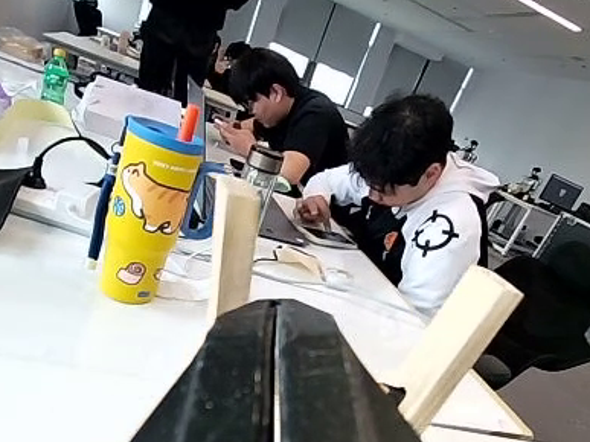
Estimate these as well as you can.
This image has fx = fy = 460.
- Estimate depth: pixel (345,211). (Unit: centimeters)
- 131.1 cm, roughly.
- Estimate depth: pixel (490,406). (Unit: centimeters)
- 63.3 cm, roughly.
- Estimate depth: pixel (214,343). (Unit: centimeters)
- 7.3 cm, roughly.
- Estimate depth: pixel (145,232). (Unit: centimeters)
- 50.1 cm, roughly.
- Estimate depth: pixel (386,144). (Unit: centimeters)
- 96.0 cm, roughly.
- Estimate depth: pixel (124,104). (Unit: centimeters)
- 126.5 cm, roughly.
